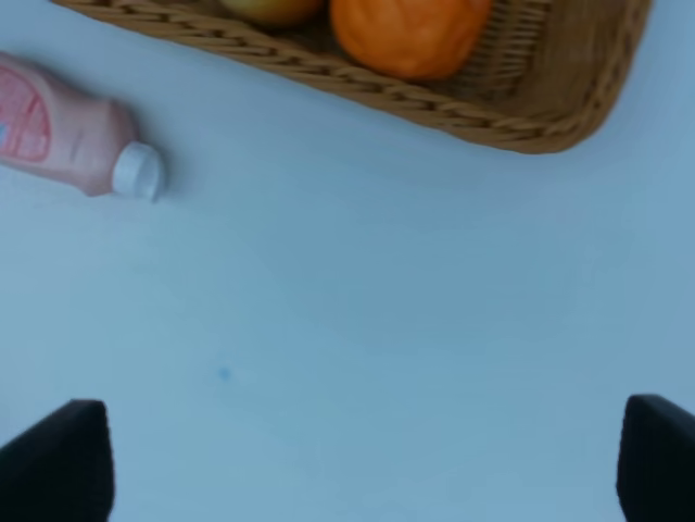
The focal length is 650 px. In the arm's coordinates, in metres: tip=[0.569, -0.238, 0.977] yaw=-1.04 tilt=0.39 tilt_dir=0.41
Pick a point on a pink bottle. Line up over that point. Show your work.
Pink bottle: at (65, 143)
Spot straight below the gripper: (331, 317)
Error right in the image ≈ -0.132 m
Error up in the image ≈ 0.090 m
Image right, in the arm's axes = (cos(yaw), sin(yaw)) = (cos(-1.04), sin(-1.04)) = (0.506, -0.862)
Image up, in the arm's axes = (-sin(yaw), cos(yaw)) = (0.862, 0.506)
Move = error right × image right + error up × image up = -0.132 × (0.506, -0.862) + 0.090 × (0.862, 0.506) = (0.011, 0.159) m
Goal = tip + move = (0.569, -0.238) + (0.011, 0.159) = (0.580, -0.079) m
Distance to move = √(0.011² + 0.159²) = 0.159 m
Lined up before the move (within 0.02 m)? 0.159 ≥ 0.02, so no
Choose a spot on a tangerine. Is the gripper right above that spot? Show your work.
Tangerine: at (408, 33)
Spot straight below the gripper: (331, 317)
Error right in the image ≈ 0.031 m
Error up in the image ≈ 0.128 m
Image right, in the arm's axes = (cos(yaw), sin(yaw)) = (cos(-1.04), sin(-1.04)) = (0.506, -0.862)
Image up, in the arm's axes = (-sin(yaw), cos(yaw)) = (0.862, 0.506)
Move = error right × image right + error up × image up = 0.031 × (0.506, -0.862) + 0.128 × (0.862, 0.506) = (0.126, 0.038) m
Goal = tip + move = (0.569, -0.238) + (0.126, 0.038) = (0.695, -0.200) m
Distance to move = √(0.126² + 0.038²) = 0.132 m
Lined up (within 0.02 m)? 0.132 ≥ 0.02, so no
